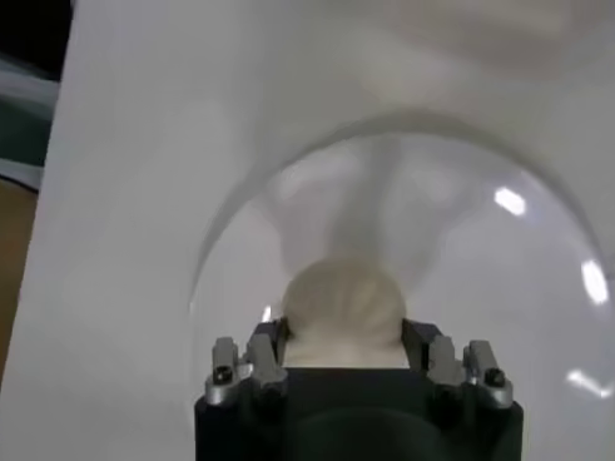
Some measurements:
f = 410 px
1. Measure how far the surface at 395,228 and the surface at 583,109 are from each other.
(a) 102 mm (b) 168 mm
(b)
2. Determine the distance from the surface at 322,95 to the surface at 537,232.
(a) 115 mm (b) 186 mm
(b)
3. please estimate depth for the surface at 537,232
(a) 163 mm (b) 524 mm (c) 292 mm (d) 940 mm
(c)
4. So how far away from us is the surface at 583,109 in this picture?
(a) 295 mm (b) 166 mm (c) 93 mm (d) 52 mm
(a)
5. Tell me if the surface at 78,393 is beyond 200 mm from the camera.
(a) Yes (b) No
(a)
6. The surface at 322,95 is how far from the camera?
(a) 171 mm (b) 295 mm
(b)
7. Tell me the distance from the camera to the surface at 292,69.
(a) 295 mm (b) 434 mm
(a)
